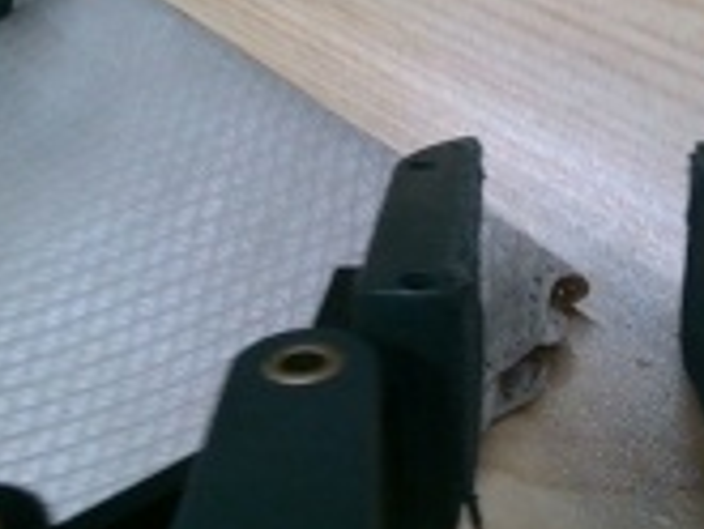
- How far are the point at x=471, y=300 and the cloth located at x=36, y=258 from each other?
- 3.3 in.
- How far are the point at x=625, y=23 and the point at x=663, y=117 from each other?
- 0.7 in.
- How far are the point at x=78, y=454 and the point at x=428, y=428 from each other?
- 1.9 in.
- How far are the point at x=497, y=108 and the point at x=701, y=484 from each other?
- 2.3 in.
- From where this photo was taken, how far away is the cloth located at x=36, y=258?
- 5.5 in.
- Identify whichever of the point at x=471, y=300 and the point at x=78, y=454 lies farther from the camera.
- The point at x=78, y=454.
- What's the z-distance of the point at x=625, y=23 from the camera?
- 5.2 in.
